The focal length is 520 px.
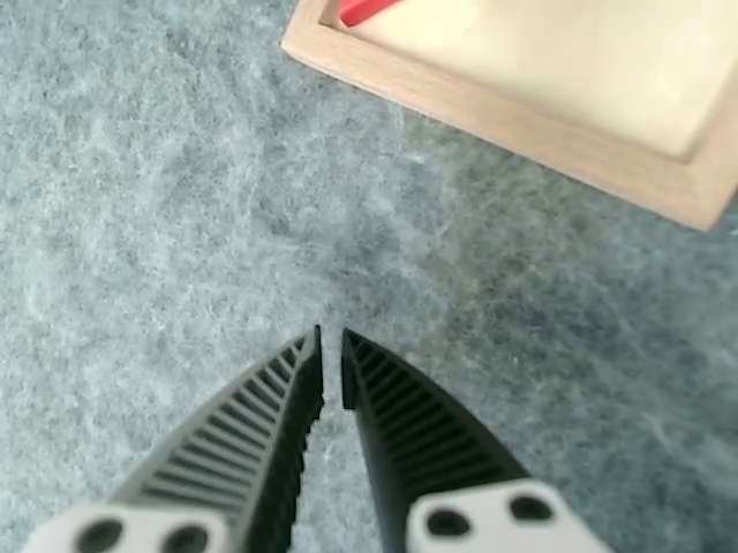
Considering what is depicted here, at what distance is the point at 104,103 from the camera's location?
193 millimetres

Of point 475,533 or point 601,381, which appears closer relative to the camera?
point 475,533

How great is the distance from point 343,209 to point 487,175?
0.042 metres

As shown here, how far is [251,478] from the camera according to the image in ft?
0.269

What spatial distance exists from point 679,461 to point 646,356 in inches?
0.92

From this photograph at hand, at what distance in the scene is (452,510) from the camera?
7.0cm

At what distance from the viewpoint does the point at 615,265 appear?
0.121 m

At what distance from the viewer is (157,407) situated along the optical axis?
17.6 cm

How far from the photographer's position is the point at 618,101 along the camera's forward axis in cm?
12.0

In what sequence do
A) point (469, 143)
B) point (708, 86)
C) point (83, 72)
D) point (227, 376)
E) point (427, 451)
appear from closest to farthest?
1. point (427, 451)
2. point (708, 86)
3. point (469, 143)
4. point (227, 376)
5. point (83, 72)

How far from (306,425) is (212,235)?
85 millimetres

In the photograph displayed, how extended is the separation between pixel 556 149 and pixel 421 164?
0.116 ft

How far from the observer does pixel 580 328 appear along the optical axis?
124 millimetres

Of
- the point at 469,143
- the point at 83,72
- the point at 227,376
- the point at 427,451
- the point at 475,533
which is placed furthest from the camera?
the point at 83,72

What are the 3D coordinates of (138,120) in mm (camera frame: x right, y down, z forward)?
(-82, -59, 186)

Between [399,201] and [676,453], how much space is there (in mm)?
89

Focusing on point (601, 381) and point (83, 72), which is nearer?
point (601, 381)

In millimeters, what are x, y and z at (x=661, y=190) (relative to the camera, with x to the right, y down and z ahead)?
(63, -20, 113)

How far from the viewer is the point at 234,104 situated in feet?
0.554

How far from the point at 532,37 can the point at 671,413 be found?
0.094 metres

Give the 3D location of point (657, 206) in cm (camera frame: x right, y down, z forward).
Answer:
(6.4, -1.7, 11.6)

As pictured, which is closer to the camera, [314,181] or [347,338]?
[347,338]

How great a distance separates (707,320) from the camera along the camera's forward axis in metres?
0.113
